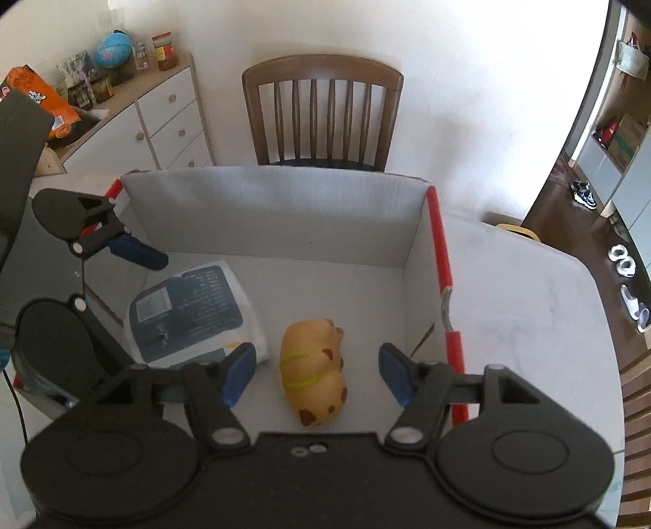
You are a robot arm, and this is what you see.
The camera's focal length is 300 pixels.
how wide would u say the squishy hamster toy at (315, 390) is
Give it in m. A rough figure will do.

0.04 meters

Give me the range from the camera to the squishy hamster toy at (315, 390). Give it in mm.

194 millimeters

